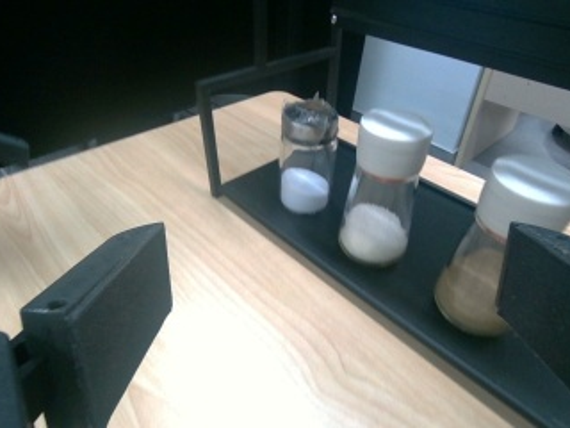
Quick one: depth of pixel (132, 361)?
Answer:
~7.9 centimeters
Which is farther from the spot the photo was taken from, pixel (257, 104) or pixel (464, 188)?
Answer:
pixel (257, 104)
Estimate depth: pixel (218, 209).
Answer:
~47.3 centimeters
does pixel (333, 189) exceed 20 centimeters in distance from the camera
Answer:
yes
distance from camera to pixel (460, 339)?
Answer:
~32.7 centimeters
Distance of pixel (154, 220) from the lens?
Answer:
~45.5 centimeters
